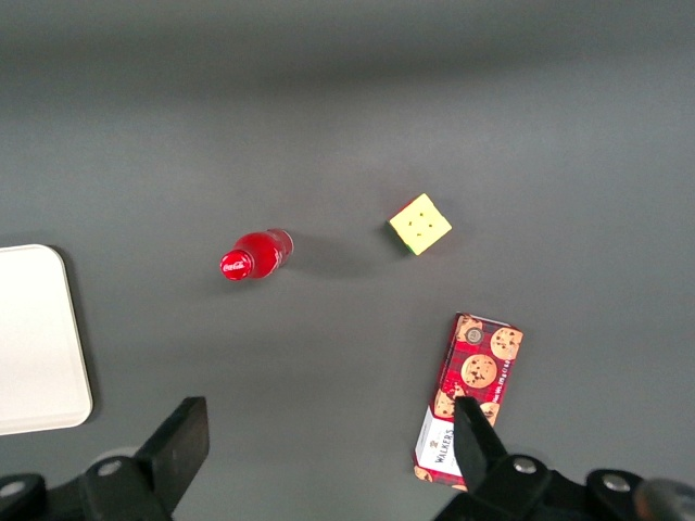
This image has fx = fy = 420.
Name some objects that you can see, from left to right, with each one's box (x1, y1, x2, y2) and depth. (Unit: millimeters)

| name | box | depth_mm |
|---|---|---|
| white tray | [0, 245, 92, 435] | 600 |
| red Coca-Cola bottle | [220, 229, 293, 280] | 433 |
| yellow cube | [389, 193, 452, 255] | 521 |
| red cookie box | [414, 314, 523, 490] | 556 |

